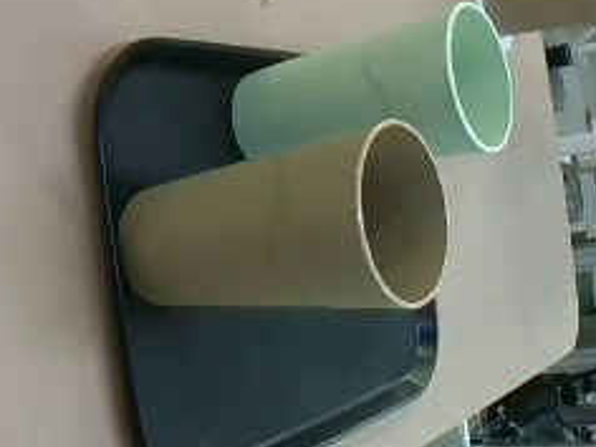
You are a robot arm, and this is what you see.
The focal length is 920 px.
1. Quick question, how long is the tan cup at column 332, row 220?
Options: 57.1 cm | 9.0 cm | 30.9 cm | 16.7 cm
16.7 cm
